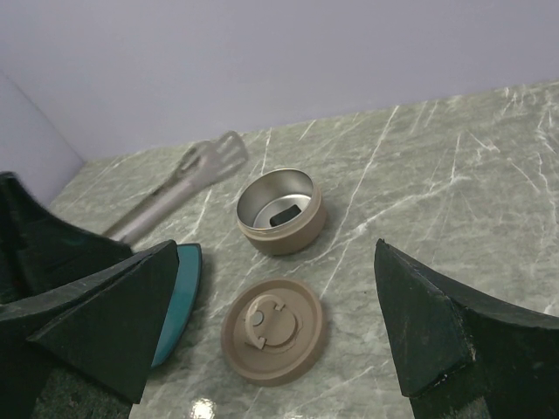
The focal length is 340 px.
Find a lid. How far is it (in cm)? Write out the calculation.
Position in the image: (272, 330)
Edges: (273, 280), (273, 385)
Apparent size = 385 − 280 = 105 px
True size ≈ 11.2 cm
Distance = focal length × true size / apparent size = 340 × 11.2 / 105 = 36.3 cm
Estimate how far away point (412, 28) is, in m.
0.504
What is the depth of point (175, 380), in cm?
37.6
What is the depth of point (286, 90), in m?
0.627
